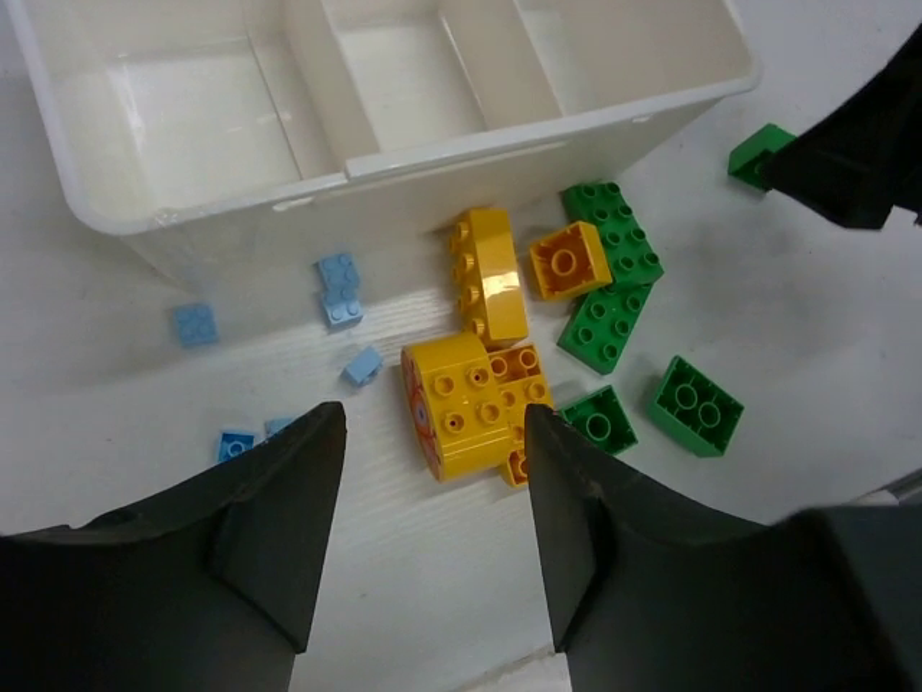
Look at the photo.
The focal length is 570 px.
Operator: In pixel coordinates, is x of the yellow brick at (x=491, y=302) minus x of the long green brick at (x=689, y=407) negative or positive?
a. negative
b. positive
Robot: a. negative
Operator: Which word, left or right, makes 'the long green brick at (x=689, y=407) is not to the ___ of the gripper' false from the camera's view?
a. right
b. left
Robot: a. right
